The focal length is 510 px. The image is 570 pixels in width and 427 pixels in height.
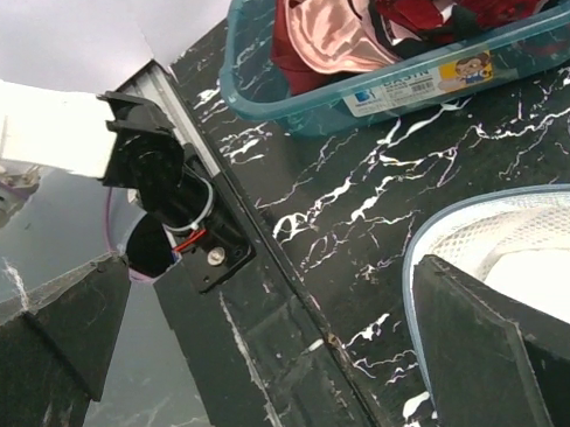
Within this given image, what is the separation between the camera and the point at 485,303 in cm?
10.1

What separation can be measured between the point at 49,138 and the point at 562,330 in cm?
39.8

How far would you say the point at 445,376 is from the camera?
4.64 inches

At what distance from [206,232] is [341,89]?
0.20 meters

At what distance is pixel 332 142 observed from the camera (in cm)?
50.8

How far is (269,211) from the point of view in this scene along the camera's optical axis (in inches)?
19.86

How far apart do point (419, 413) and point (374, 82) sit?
252 millimetres

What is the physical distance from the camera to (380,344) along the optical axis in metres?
0.39

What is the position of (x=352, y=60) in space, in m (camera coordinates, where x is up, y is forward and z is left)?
(0.144, 0.471, -0.063)

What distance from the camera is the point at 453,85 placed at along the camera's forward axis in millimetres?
430

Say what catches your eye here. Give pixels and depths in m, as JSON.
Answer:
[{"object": "teal basket", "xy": [546, 36], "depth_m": 0.378}]

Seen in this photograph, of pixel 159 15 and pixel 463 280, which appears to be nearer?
pixel 463 280

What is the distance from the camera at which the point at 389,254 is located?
16.46 inches

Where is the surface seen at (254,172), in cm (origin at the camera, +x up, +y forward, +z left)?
(4.4, 54.2, 3.3)

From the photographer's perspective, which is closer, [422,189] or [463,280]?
[463,280]

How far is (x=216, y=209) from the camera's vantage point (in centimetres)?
52.3

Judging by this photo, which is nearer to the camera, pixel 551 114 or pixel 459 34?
pixel 459 34

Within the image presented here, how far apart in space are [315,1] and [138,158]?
274mm
